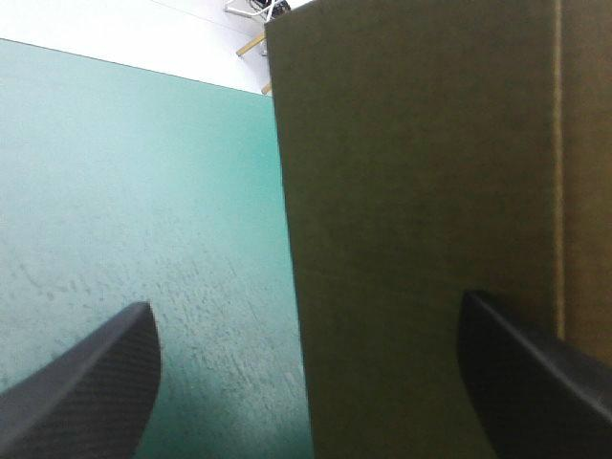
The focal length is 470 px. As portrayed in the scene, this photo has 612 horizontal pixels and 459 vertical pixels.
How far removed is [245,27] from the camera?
3.339m

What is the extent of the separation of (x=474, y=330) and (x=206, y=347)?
342mm

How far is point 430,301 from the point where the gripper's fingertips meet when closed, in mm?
33

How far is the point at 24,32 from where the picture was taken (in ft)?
5.698

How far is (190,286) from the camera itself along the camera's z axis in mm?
444

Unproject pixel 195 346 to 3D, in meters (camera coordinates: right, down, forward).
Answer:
(-0.091, 0.120, 0.406)

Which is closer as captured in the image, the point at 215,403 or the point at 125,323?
the point at 125,323

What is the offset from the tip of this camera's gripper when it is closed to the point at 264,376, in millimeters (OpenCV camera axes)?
(-37, 126, 319)

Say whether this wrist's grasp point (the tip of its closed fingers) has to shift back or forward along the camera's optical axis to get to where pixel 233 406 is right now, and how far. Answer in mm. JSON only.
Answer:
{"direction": "forward", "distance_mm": 276}

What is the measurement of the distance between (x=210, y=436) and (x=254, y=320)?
0.416ft

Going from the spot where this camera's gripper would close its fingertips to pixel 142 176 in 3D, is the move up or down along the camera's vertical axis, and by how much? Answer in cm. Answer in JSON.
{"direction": "up", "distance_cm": 6.2}

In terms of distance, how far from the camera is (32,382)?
0.267 ft

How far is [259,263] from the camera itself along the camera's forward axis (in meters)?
0.535

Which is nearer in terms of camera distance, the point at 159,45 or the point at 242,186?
the point at 242,186

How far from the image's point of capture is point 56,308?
1.128 feet

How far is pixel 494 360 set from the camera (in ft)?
0.326

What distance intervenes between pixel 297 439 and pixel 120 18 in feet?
7.499

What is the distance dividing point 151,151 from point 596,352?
1.598ft

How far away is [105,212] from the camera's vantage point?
42.7 cm

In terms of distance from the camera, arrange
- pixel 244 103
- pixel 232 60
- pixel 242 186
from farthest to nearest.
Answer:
pixel 232 60
pixel 244 103
pixel 242 186

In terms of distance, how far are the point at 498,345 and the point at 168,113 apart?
55.5 cm

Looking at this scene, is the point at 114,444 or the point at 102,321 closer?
the point at 114,444

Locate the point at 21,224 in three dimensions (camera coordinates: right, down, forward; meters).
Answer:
(-0.214, 0.014, 0.364)

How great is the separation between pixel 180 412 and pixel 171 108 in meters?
0.378

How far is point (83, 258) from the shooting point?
1.257 ft

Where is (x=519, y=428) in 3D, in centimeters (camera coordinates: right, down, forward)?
(4.1, 4.2, 9.1)

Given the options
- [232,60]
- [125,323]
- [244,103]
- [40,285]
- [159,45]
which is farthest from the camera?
[232,60]
